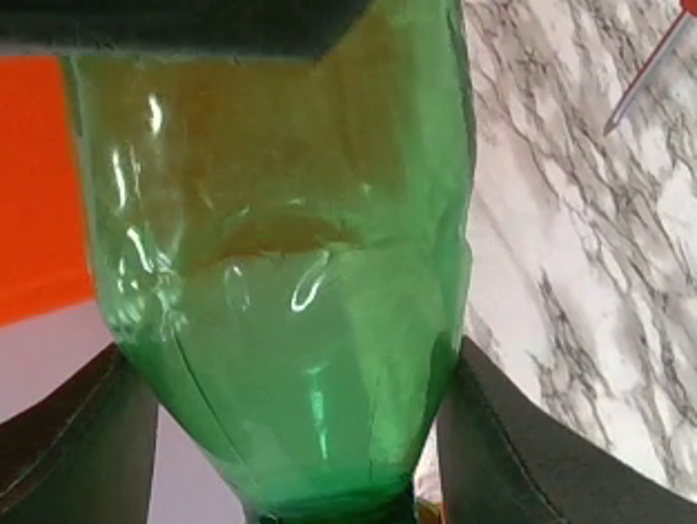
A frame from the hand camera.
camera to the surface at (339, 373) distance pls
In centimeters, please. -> approx. 11.2 centimeters
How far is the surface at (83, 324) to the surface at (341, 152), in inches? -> approx. 26.9 inches
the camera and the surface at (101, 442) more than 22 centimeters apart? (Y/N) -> N
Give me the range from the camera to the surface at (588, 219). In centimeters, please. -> approx. 41.1 centimeters
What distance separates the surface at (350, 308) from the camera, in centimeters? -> approx. 10.9 centimeters
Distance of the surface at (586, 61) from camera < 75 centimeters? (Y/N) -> Y
